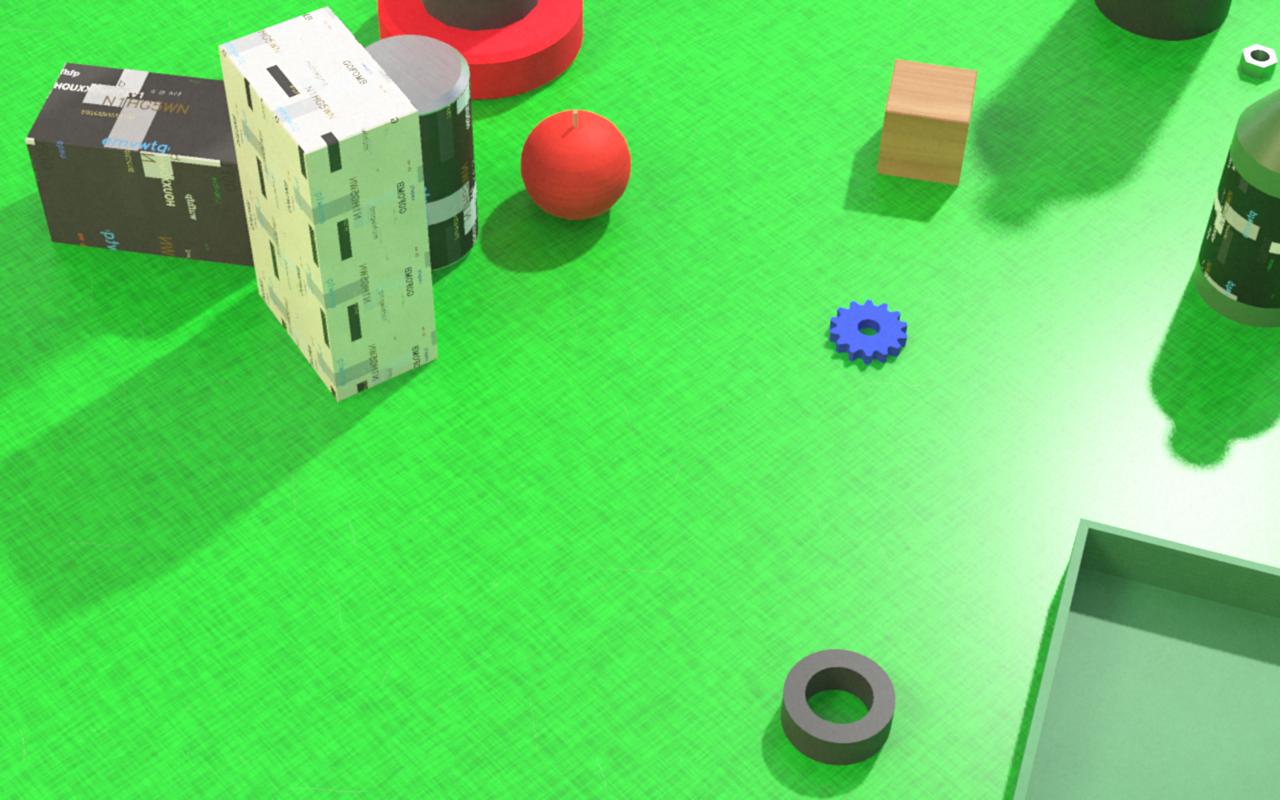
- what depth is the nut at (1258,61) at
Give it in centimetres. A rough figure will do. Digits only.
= 133
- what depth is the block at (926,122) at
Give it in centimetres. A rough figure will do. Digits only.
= 122
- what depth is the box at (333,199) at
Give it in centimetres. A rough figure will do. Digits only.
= 103
